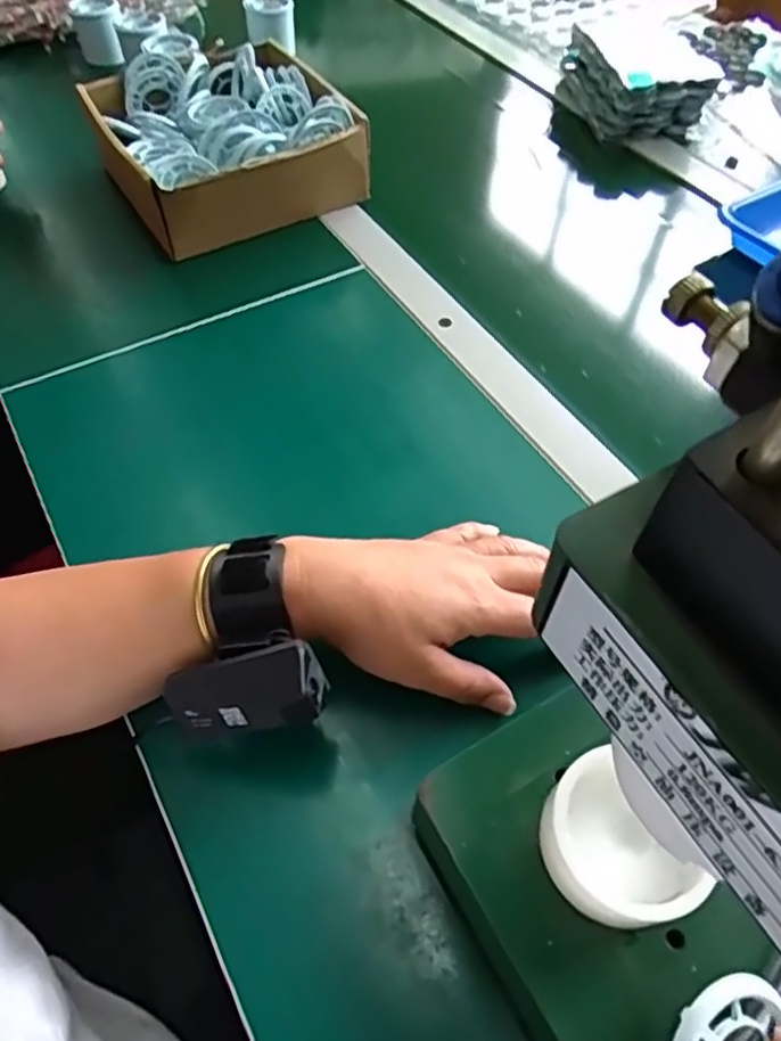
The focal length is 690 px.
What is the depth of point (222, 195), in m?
0.620
